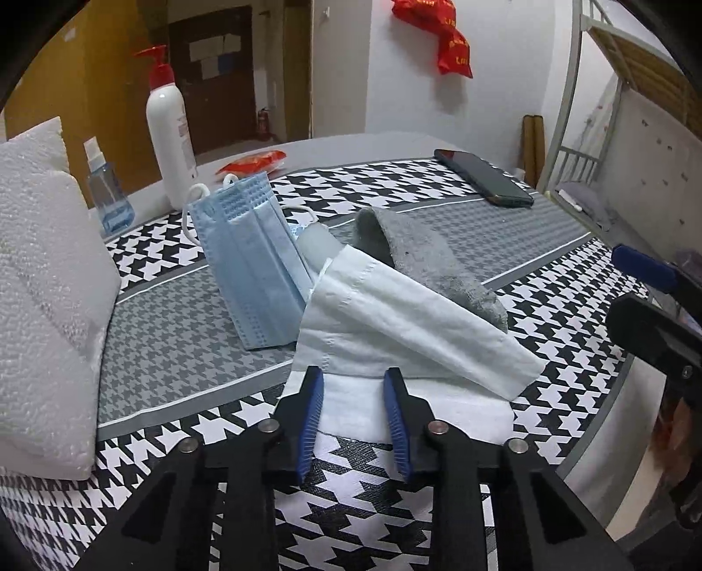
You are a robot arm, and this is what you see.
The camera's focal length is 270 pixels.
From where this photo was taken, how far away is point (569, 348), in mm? 142 mm
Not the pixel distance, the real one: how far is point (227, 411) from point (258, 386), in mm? 21 mm
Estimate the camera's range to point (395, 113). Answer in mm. 1097 mm
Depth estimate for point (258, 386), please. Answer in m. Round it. 0.13 m
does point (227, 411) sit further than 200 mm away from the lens no
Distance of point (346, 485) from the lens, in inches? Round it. 4 in
